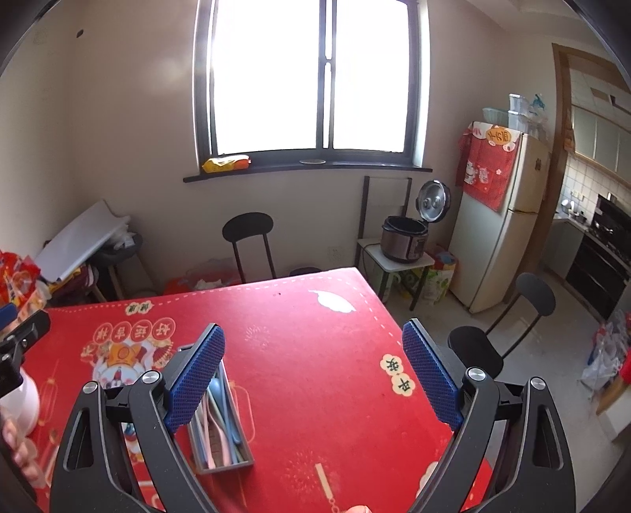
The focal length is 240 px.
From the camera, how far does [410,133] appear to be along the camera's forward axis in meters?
1.481

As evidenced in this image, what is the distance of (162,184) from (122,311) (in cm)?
80.1

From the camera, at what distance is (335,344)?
0.539 meters

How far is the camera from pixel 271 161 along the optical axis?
132.5cm

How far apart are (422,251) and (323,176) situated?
738mm

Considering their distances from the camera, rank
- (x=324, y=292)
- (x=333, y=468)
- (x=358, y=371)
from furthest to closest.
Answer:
(x=324, y=292) → (x=358, y=371) → (x=333, y=468)

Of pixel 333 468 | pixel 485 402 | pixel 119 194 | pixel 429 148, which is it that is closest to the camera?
pixel 485 402

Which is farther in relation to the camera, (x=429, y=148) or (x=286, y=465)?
(x=429, y=148)

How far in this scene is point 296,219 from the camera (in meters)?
1.437

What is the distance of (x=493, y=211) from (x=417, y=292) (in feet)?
2.612

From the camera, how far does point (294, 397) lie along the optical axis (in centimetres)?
42.4

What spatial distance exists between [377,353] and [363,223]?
1.188 meters

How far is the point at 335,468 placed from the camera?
0.978 feet

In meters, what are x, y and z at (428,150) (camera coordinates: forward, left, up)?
(1.439, -0.826, 0.787)

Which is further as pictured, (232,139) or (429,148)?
(429,148)

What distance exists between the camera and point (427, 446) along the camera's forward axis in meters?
0.314

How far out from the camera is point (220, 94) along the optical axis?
1039 mm

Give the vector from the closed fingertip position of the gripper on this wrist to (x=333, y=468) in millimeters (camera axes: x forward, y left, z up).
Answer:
(170, -35, -309)

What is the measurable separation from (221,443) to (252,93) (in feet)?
4.876

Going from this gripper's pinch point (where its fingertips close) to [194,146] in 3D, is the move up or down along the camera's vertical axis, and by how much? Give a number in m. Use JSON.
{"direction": "up", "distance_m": 0.634}

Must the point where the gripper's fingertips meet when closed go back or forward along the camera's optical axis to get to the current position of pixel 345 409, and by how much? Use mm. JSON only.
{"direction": "forward", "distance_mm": 271}

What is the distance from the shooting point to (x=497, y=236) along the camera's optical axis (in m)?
1.255

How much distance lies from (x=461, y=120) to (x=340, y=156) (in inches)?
39.48

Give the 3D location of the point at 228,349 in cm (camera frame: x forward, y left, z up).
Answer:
(51.5, 19.0, -20.1)

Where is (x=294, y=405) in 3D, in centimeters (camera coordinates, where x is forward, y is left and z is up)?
(40.9, 3.2, -27.3)

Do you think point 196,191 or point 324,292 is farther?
point 196,191

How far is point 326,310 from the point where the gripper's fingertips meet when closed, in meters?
0.512
